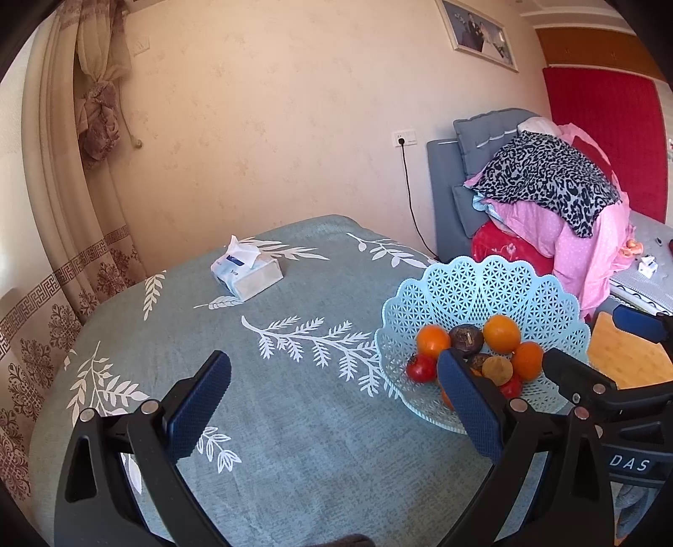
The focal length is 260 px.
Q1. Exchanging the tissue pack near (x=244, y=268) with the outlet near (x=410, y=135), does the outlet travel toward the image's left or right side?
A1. left

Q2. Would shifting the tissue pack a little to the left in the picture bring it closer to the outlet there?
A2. no

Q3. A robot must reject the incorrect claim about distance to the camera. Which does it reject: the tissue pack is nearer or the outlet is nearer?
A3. the outlet is nearer

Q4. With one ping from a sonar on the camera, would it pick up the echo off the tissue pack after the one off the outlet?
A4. no

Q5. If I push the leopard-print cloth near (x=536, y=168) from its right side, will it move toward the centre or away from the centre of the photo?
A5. toward the centre

